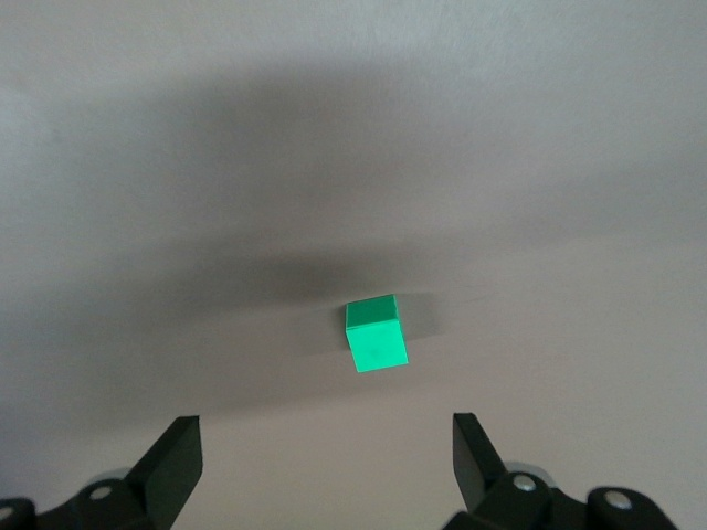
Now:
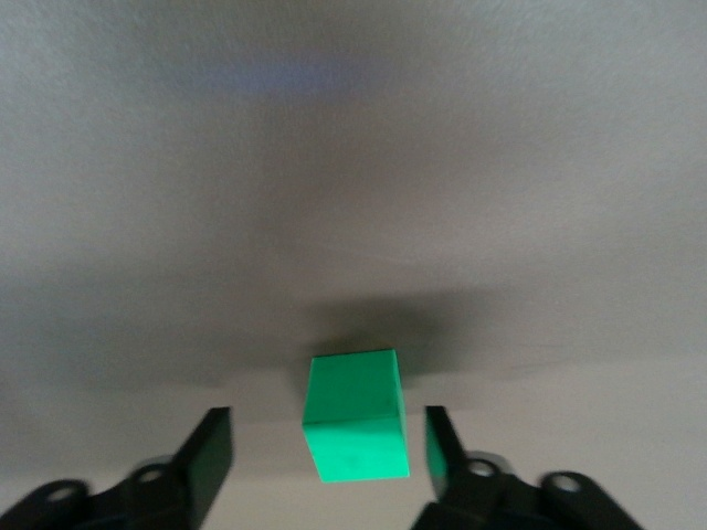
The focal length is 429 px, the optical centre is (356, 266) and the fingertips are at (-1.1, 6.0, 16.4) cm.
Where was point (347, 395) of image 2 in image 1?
[369, 315]
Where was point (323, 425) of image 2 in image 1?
[358, 327]
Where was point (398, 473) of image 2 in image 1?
[401, 360]
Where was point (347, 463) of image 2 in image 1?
[372, 355]
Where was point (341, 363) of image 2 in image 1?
[364, 303]
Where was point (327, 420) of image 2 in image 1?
[359, 326]
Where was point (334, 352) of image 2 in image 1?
[359, 299]
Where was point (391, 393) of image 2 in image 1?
[394, 312]
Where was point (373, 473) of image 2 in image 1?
[387, 361]
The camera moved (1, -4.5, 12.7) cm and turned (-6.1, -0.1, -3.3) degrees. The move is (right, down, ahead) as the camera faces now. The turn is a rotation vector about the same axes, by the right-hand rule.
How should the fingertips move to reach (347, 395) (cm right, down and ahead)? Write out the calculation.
Match in image 1: (369, 315)
Lens distortion: small
Without the rotation = (369, 315) rotated by (6.1, 0.1, 3.3) degrees = (368, 270)
Disparity in y = 270 − 395 = -125 px
Pixels from centre = 270 − 266 = 4 px
Depth = (focal length × move down − pixels from centre × move ahead) ÷ disparity = (429 × (-4.5) − 4 × 12.7) ÷ (-125) = (-1930.5 − 50.8) ÷ (-125) = -1981.3 ÷ (-125) = 15.9 cm
Right of the camera = (x − centre x) × depth ÷ focal length = (347 − 356) × 15.9 ÷ 429 = -0.3 cm
Down from the camera = (y − centre y) × depth ÷ focal length = (395 − 266) × 15.9 ÷ 429 = 4.8 cm
From the fingertips = (right, down, depth) − fingertips = (-0.3, 4.8, 15.9) − (-1.1, 6.0, 16.4) = (0.8, -1.2, -0.5) cm
Would closing now pinch that exact spot? maybe
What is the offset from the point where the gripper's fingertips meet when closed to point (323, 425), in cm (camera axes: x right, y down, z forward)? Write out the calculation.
Match in image 1: (358, 327)
Lens distortion: small
Without the rotation = (358, 327) rotated by (6.1, 0.1, 3.3) degrees = (357, 281)
Disparity in y = 281 − 425 = -144 px
Pixels from centre = 281 − 266 = 15 px
Depth = (focal length × move down − pixels from centre × move ahead) ÷ disparity = (429 × (-4.5) − 15 × 12.7) ÷ (-144) = (-1930.5 − 190.5) ÷ (-144) = -2121 ÷ (-144) = 14.7 cm
Right of the camera = (x − centre x) × depth ÷ focal length = (323 − 356) × 14.7 ÷ 429 = -1.1 cm
Down from the camera = (y − centre y) × depth ÷ focal length = (425 − 266) × 14.7 ÷ 429 = 5.4 cm
From the fingertips = (right, down, depth) − fingertips = (-1.1, 5.4, 14.7) − (-1.1, 6.0, 16.4) = (0.0, -0.6, -1.7) cm
Would closing now pinch that exact spot? yes
